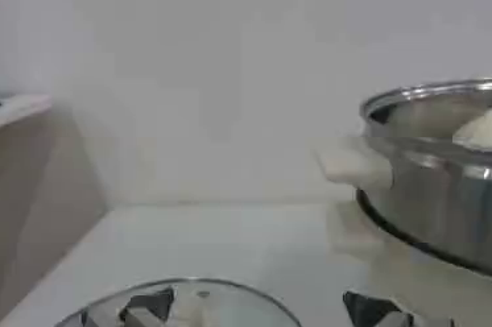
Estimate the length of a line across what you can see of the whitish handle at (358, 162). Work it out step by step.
Actual size ≈ 4.9 cm
Endpoints: (318, 162), (389, 162)
Size in the image = 389 - 318 = 71 px
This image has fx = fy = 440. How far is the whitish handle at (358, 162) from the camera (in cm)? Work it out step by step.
Distance = focal length * actual size / size in the image = 440 * 4.9 / 71 = 30.4 cm
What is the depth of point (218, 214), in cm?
73.2
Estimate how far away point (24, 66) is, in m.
0.738
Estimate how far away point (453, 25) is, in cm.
61.9
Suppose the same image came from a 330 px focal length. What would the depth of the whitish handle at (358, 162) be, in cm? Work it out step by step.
Distance = focal length * actual size / size in the image = 330 * 4.9 / 71 = 22.8 cm
